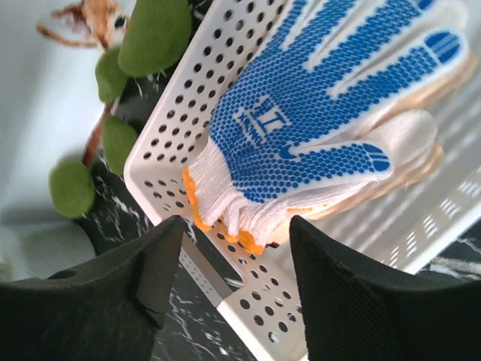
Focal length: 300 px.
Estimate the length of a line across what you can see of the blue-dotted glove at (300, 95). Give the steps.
True size ≈ 12.1 cm
Opposite edges: (250, 63), (385, 151)
Size in pixels = √((385 - 250)² + (151 - 63)²) = 161 px
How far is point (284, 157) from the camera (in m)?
0.205
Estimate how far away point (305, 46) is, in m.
0.207
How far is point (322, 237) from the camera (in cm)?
11.0
